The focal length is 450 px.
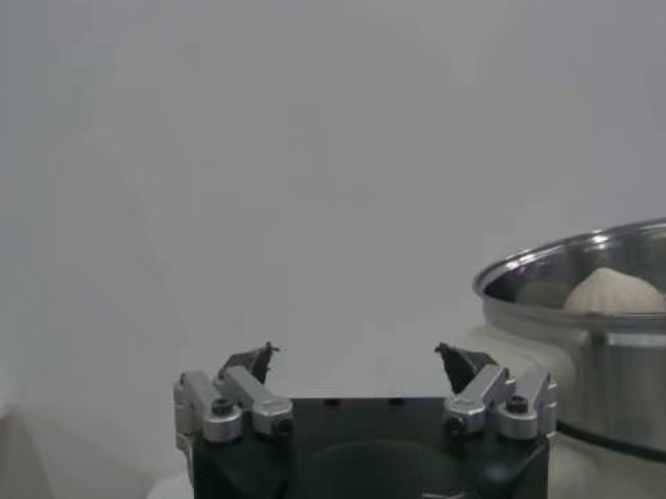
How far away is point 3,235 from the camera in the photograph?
0.592 m

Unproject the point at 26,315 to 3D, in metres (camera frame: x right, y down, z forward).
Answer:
(-0.421, 0.090, 0.607)

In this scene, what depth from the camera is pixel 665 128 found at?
2.064ft

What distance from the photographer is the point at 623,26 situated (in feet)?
1.983

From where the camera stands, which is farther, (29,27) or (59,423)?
(59,423)

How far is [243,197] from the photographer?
2.000 ft

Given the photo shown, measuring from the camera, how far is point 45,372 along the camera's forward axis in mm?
618

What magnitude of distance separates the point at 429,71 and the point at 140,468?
2.287 ft

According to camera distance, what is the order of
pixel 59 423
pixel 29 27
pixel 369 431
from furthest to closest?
pixel 59 423, pixel 29 27, pixel 369 431

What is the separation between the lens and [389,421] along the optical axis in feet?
0.517

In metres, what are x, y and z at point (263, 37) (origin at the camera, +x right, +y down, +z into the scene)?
(-0.091, -0.278, 0.585)

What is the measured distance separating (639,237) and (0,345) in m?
0.776

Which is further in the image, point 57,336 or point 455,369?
point 57,336

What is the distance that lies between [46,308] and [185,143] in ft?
0.973

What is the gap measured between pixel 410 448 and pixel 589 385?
139 millimetres

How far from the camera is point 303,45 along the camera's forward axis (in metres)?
0.589

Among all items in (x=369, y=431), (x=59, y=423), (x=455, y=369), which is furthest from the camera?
(x=59, y=423)

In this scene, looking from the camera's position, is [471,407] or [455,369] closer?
[471,407]

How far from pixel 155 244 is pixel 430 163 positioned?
1.297ft

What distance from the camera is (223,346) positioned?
2.075ft

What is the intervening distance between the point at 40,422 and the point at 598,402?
2.299ft

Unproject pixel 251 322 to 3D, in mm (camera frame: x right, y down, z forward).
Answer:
(-115, 102, 631)

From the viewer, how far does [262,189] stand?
610 mm
